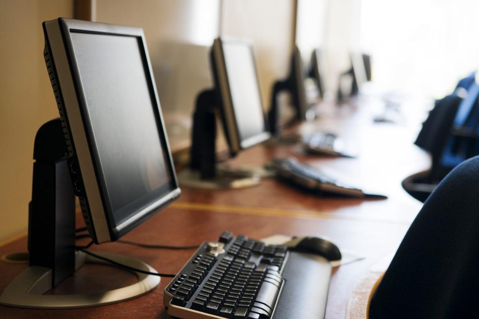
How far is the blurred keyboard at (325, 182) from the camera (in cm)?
169.8
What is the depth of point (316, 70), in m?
3.71
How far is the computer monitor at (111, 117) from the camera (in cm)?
86.0
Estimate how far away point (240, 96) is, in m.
1.73
